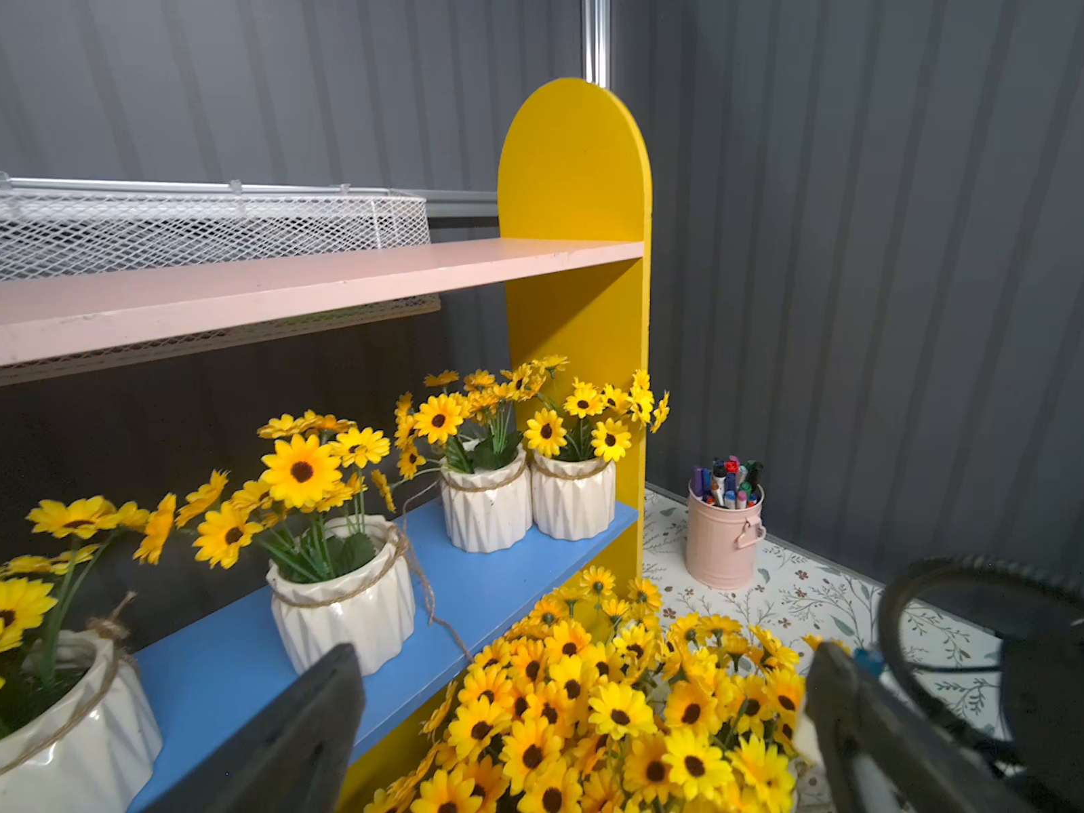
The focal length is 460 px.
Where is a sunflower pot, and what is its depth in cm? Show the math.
Position in the image: (485, 498)
Edge pixels: (444, 510), (531, 496)
Span in pixels = √((531 - 444)² + (510 - 496)²) = 88 px
Physical span ≈ 8.5 cm
Depth = focal length × physical span / span in pixels = 460 × 8.5 / 88 = 44.4 cm
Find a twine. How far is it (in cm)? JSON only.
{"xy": [105, 625], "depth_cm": 26.0}
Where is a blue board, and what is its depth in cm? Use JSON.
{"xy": [218, 668], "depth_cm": 34.2}
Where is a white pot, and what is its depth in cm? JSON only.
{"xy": [372, 620], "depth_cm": 32.3}
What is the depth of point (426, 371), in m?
0.649
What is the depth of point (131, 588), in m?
0.451
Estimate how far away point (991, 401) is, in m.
0.519
